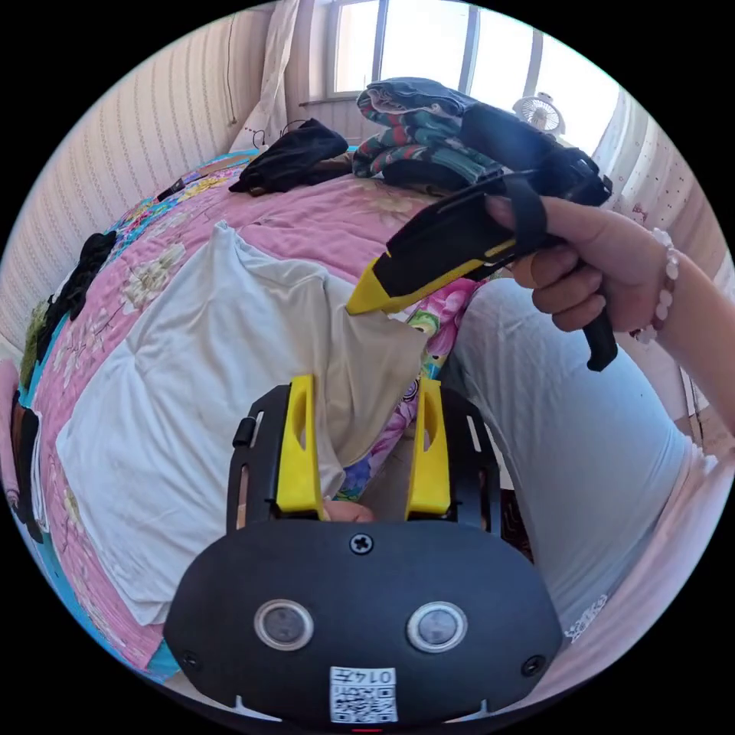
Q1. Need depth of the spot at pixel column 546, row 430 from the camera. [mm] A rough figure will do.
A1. 163 millimeters

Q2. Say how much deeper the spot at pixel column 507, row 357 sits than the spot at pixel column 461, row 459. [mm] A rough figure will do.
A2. 135 millimeters

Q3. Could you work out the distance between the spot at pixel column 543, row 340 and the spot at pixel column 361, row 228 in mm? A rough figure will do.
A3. 280 millimeters

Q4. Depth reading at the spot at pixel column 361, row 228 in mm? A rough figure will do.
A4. 276 millimeters

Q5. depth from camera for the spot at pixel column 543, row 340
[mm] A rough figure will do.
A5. 178 millimeters

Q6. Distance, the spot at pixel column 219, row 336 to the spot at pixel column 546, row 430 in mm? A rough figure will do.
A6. 336 millimeters

